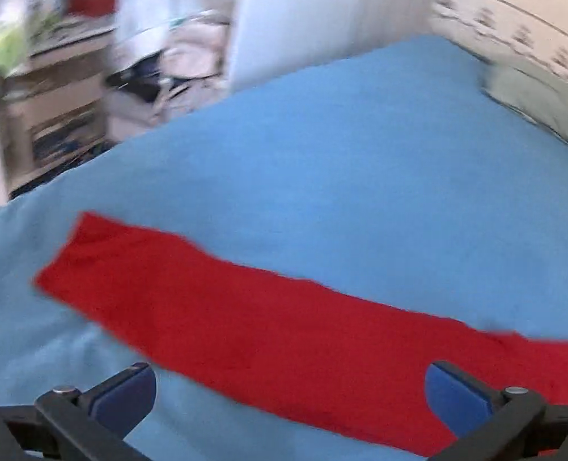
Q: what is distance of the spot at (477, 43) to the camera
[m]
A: approx. 1.267 m
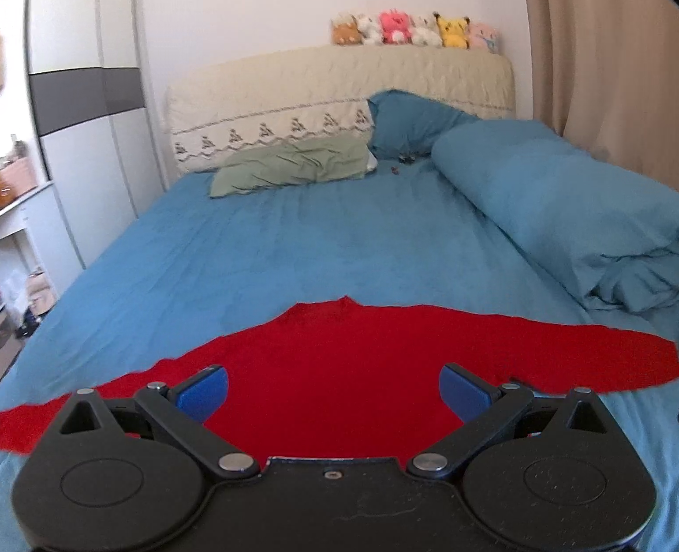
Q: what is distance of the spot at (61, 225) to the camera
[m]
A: approx. 0.818 m
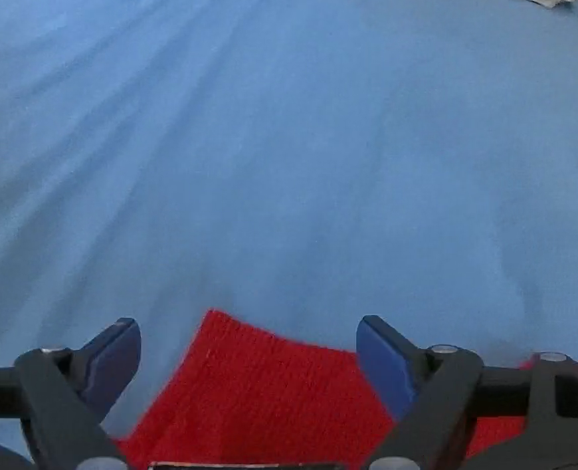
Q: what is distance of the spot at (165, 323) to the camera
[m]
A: approx. 0.224 m
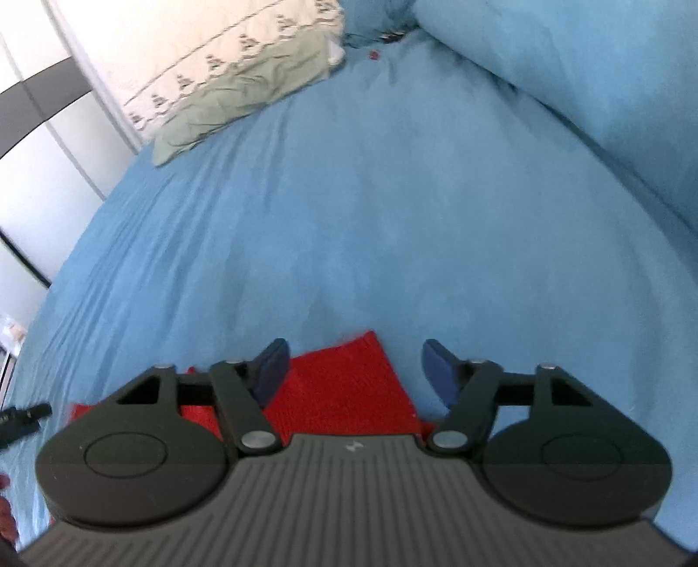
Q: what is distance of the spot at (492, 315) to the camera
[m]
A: approx. 0.196 m
